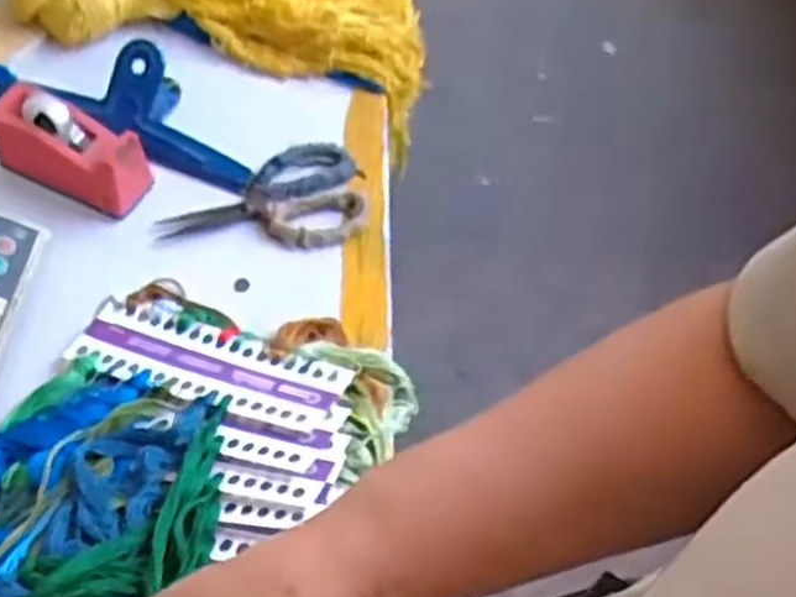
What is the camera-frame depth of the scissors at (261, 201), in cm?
87.2
